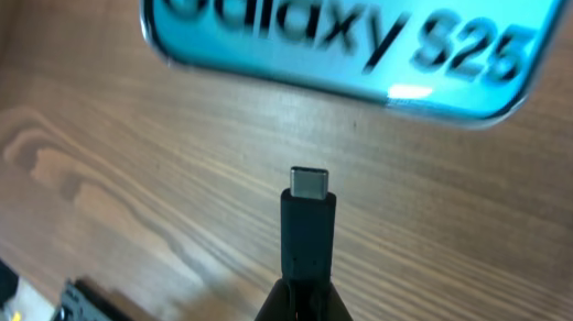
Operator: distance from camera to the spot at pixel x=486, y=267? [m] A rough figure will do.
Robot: 0.27 metres from the camera.
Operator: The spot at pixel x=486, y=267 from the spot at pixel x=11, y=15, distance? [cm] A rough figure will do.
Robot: Around 85 centimetres.
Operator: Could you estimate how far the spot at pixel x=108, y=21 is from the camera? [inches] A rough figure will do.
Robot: Roughly 22 inches.
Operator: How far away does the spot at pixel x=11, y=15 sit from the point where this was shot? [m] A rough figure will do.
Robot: 0.68 metres.
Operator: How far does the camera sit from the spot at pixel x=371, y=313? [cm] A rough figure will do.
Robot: It's roughly 30 centimetres from the lens.
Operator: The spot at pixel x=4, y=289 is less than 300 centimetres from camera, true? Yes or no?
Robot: Yes.
